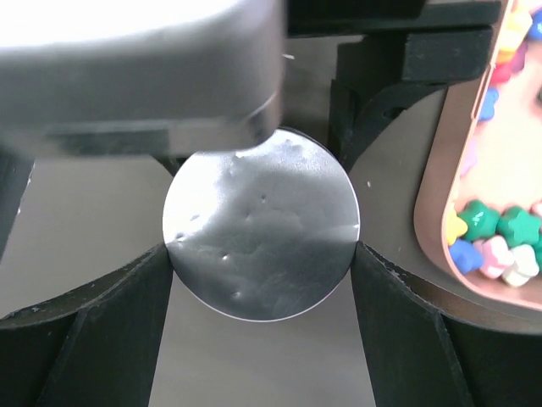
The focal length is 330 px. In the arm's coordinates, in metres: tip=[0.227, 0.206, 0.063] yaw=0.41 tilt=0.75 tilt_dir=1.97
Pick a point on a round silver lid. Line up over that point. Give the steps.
Round silver lid: pixel (260, 226)
Where the gripper would land: (262, 251)
Error right in the picture ≈ 0.000 m
Error up in the picture ≈ 0.014 m
Picture right, in the arm's axes = (cos(yaw), sin(yaw)) = (cos(0.41), sin(0.41)) = (0.917, 0.399)
Picture up, in the arm's axes = (-sin(yaw), cos(yaw)) = (-0.399, 0.917)
Move = error right · picture right + error up · picture up = 0.000 · (0.917, 0.399) + 0.014 · (-0.399, 0.917) = (-0.006, 0.013) m
Target = tip + move = (0.227, 0.206) + (-0.006, 0.013) = (0.221, 0.219) m
Distance to move = √((-0.006)² + 0.013²) = 0.014 m
Lined up to begin with (within 0.02 m)? 0.014 < 0.02, so yes
